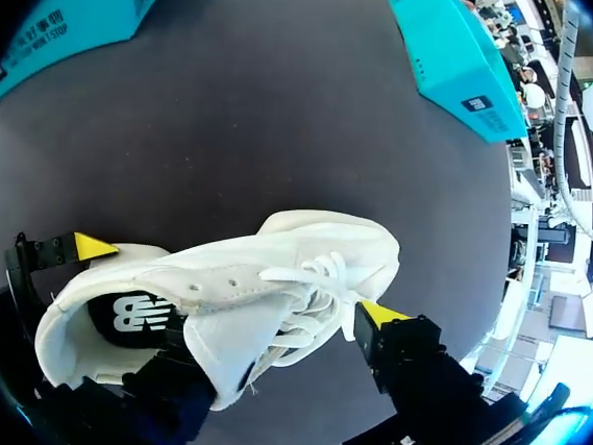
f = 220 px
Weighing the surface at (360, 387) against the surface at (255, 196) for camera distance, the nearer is the surface at (255, 196).
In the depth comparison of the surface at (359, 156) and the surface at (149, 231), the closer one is the surface at (149, 231).
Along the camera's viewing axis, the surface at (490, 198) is 407 millimeters out.
